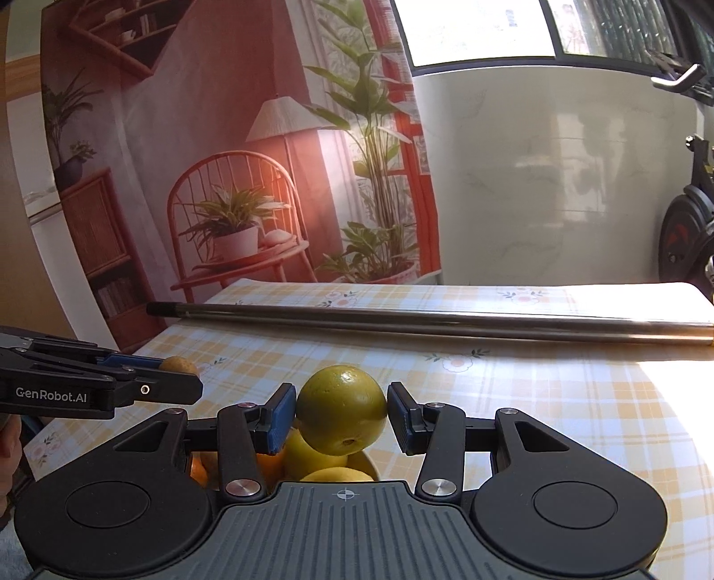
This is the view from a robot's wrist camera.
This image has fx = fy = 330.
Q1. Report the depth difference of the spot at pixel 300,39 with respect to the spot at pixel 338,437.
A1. 65.8 centimeters

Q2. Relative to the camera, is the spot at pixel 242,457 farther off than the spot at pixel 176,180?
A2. No

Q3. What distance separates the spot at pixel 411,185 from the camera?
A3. 110.2 centimeters

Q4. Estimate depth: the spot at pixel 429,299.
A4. 47.1 centimeters

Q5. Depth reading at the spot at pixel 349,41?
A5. 83.6 centimeters

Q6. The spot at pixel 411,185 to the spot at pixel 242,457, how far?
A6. 117.0 centimeters

